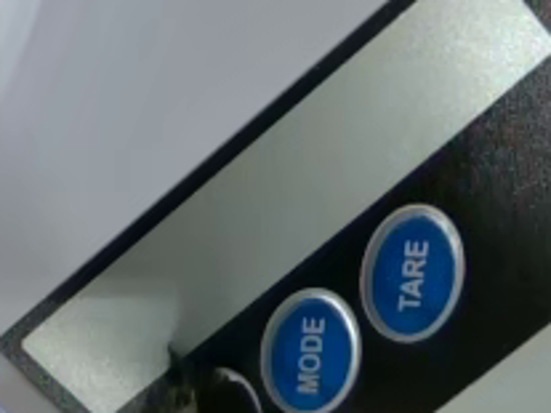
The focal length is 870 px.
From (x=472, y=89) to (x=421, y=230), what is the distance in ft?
0.05

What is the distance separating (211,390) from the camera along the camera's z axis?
0.303ft

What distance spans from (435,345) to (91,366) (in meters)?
0.04

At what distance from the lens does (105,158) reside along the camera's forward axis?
90 millimetres

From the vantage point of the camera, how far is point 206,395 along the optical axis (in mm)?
91

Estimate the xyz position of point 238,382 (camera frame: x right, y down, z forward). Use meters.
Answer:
(-0.004, 0.019, 0.098)

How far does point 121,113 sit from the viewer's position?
8.9 centimetres

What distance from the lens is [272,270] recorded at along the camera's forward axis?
9.5 cm

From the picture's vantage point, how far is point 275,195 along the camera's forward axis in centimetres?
9.3

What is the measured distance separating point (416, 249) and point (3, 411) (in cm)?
5.0

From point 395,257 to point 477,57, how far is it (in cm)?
2.3

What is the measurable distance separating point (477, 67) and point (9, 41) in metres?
0.05

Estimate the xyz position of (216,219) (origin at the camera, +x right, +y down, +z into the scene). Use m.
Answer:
(-0.006, 0.001, 0.093)

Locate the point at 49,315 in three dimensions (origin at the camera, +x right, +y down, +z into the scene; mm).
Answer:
(-25, 12, 95)

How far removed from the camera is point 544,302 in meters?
0.10

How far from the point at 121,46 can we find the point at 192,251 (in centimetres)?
2.3

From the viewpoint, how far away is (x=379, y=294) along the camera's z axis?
97mm

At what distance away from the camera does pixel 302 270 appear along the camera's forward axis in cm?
9.5
